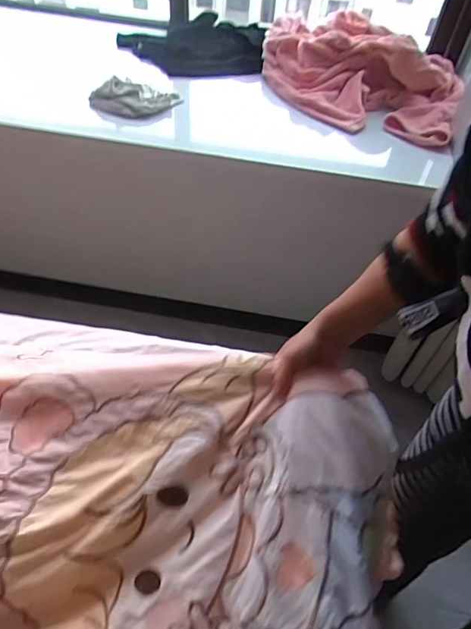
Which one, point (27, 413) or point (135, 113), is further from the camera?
point (135, 113)

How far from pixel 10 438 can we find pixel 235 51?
3.682 feet

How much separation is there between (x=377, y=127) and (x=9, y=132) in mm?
862

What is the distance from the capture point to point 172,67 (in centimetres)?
129.8

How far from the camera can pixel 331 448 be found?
488 millimetres

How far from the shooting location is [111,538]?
47.7 cm

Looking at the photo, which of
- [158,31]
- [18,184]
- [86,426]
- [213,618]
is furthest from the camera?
[158,31]

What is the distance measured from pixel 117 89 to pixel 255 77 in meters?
0.44

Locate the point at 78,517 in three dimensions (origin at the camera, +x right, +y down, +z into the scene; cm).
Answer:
(-17.0, 22.1, 48.8)

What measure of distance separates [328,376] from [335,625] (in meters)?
0.25

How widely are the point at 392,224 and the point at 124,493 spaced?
1.02 metres

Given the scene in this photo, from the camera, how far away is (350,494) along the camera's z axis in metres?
0.47

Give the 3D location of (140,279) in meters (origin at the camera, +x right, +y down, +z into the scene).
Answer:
(-0.292, -0.107, 1.392)

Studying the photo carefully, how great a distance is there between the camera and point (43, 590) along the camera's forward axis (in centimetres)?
47.0

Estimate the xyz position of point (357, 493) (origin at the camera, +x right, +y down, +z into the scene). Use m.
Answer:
(0.130, 0.191, 0.475)

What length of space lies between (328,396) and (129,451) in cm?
23.9

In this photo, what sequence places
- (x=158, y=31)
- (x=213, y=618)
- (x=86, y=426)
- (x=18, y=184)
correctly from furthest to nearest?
(x=158, y=31)
(x=18, y=184)
(x=86, y=426)
(x=213, y=618)

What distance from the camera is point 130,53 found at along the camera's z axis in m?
1.27

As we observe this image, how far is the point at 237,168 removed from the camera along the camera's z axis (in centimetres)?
102.7

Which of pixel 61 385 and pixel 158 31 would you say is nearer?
pixel 61 385

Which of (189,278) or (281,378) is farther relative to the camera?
(189,278)

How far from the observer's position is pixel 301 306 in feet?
4.62

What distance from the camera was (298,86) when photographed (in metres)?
1.14
